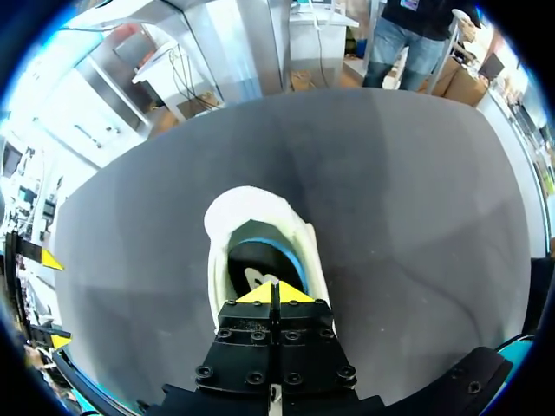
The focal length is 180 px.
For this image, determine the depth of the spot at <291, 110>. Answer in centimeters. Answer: Around 26.0 cm.
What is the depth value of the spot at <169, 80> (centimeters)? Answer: Around 66.0 cm.
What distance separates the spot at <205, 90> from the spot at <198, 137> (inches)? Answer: Around 32.6 in.
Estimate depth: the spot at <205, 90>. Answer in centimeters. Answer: Around 81.6 cm.
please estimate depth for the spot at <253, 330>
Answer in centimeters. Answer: Around 6.8 cm.
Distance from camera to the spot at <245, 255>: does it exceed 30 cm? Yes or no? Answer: No.
